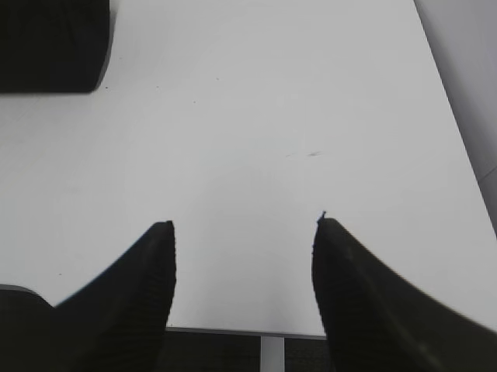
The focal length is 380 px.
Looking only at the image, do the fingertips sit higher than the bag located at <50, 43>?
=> no
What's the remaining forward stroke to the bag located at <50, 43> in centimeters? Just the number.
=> 28.3
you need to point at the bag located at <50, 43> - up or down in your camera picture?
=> up
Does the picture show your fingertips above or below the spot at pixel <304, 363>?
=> above
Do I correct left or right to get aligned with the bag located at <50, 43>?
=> left
